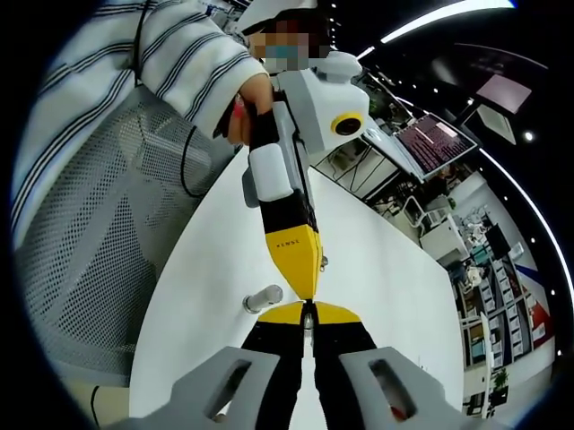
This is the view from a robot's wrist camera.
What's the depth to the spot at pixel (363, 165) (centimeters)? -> Somewhere near 188.2 cm.
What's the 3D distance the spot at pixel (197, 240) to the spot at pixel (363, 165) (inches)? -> ~76.6 in
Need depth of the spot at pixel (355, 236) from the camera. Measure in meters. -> Depth: 0.437 m.
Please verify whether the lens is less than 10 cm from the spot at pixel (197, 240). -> no
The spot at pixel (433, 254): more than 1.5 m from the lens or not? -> yes
